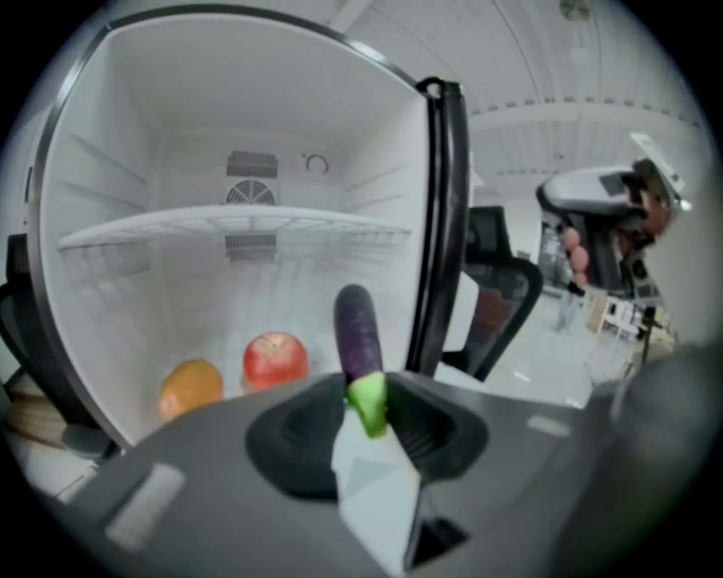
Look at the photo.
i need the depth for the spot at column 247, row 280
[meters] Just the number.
0.273
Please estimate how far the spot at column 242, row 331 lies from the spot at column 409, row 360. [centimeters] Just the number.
30.5
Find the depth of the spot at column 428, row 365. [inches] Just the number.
9.5
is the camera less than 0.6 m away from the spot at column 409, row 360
Yes
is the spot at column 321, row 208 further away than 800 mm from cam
No
